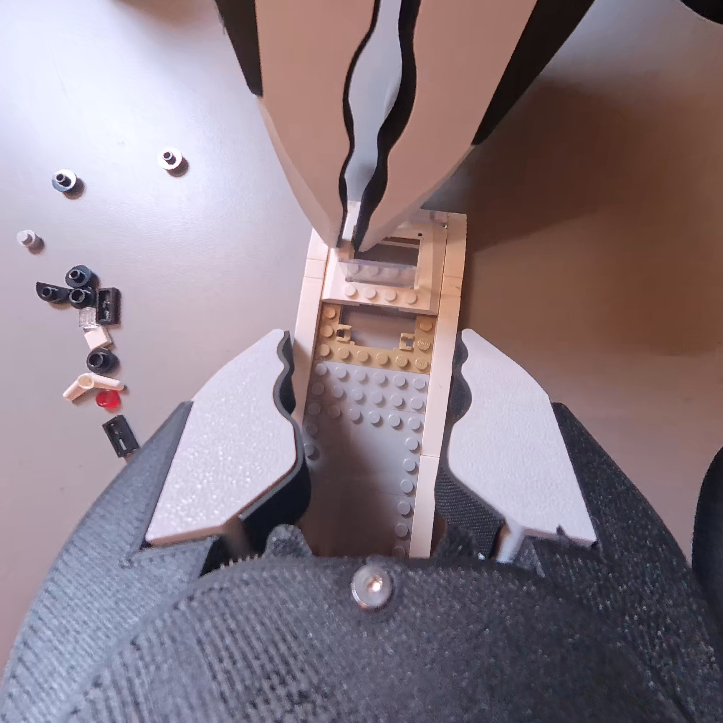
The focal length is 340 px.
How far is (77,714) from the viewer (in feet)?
0.133

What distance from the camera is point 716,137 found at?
14.7cm

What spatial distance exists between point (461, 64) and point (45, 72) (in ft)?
0.696

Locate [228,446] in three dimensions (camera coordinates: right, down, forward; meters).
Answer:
(-0.030, 0.020, 0.078)

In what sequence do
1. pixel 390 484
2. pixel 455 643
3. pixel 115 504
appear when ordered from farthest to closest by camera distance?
pixel 390 484 > pixel 115 504 > pixel 455 643

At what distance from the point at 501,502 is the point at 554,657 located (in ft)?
0.081

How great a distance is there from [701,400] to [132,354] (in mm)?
243

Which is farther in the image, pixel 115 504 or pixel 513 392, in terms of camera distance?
pixel 513 392

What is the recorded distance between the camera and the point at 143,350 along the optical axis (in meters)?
0.152

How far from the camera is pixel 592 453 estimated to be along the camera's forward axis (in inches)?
2.92

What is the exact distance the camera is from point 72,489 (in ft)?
0.479

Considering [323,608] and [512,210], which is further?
[512,210]

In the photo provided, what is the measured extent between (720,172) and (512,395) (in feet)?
0.537

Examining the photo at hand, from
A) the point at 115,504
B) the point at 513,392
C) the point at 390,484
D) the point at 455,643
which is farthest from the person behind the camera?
the point at 390,484

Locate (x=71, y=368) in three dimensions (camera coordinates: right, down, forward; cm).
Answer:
(-12.6, 0.3, 15.3)

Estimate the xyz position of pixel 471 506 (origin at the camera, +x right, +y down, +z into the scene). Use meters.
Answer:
(0.022, 0.029, 0.067)

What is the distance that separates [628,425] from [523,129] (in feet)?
0.462

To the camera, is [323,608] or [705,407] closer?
[323,608]

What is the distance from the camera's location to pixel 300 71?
0.275 feet

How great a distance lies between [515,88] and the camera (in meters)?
0.088

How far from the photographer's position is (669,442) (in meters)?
0.133

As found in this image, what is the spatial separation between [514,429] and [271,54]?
108mm

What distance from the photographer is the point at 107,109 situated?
16.7cm
